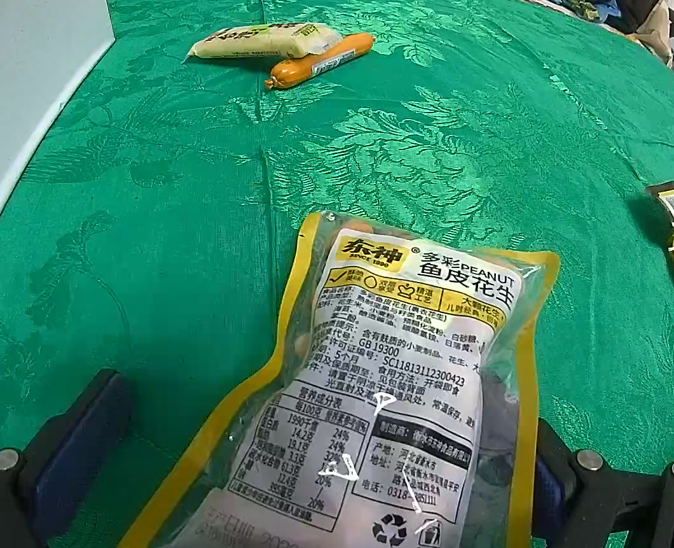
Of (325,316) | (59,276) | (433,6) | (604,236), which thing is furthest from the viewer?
(433,6)

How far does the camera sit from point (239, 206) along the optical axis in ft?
0.499

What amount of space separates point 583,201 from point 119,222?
0.224 meters

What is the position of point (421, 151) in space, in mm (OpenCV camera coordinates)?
(42, -59, 183)

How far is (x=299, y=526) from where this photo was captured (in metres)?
0.067

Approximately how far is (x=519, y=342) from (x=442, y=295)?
0.028 meters

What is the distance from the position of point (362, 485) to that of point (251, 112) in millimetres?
182

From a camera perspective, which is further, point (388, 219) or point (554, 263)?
point (388, 219)

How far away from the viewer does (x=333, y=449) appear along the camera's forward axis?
3.08 inches

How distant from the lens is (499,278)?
114 mm

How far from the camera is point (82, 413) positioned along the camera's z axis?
0.252 ft

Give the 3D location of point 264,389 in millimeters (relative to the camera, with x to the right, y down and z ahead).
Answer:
(-19, 32, 103)

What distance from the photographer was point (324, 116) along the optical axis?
0.192 m

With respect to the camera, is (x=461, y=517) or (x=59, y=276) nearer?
(x=461, y=517)

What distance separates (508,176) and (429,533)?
0.164 metres

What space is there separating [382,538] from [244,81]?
0.756 ft

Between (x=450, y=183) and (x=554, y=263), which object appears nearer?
(x=554, y=263)

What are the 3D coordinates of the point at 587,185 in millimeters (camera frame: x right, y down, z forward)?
(143, -48, 185)

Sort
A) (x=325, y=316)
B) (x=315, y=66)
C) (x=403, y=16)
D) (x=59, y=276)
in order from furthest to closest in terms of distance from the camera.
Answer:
(x=403, y=16) → (x=315, y=66) → (x=59, y=276) → (x=325, y=316)

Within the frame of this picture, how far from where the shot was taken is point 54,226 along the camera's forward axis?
13.9 centimetres

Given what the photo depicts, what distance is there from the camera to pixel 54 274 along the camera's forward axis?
12.6 centimetres

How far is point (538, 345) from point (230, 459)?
0.109m

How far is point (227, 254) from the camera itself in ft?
0.452
